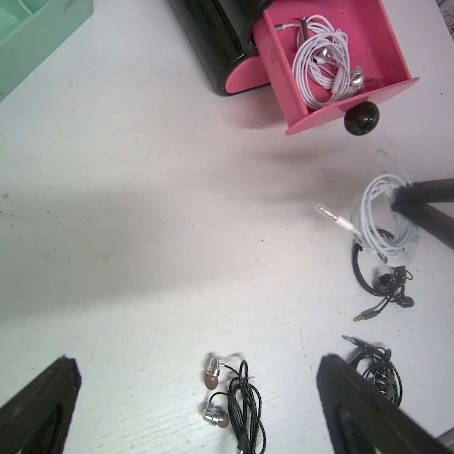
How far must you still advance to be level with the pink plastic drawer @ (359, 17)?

11.8 in

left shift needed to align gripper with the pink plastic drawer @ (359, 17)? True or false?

false

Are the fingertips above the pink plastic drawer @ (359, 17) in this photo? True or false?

false

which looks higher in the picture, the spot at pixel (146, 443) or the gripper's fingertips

the gripper's fingertips

